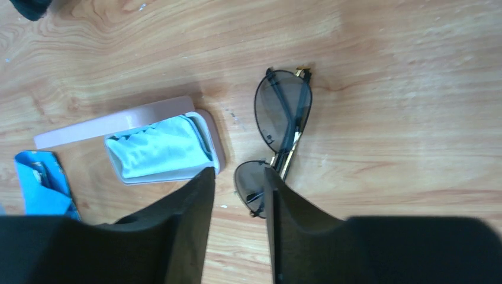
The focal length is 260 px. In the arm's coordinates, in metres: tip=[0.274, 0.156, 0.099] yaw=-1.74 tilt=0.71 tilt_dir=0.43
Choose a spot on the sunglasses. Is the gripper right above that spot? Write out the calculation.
Sunglasses: at (283, 113)
Where the gripper would land: (283, 138)
Offset right in the image ≈ -0.002 m
Offset up in the image ≈ 0.021 m
Image right, in the arm's axes = (cos(yaw), sin(yaw)) = (cos(-1.74), sin(-1.74)) = (-0.168, -0.986)
Image up, in the arm's axes = (-sin(yaw), cos(yaw)) = (0.986, -0.168)
Move = offset right × image right + offset up × image up = -0.002 × (-0.168, -0.986) + 0.021 × (0.986, -0.168) = (0.021, -0.002) m
New position = tip + move = (0.274, 0.156) + (0.021, -0.002) = (0.295, 0.154) m
Distance to move = √(0.021² + (-0.002)²) = 0.021 m
Lined up (within 0.02 m)? 0.021 ≥ 0.02, so no
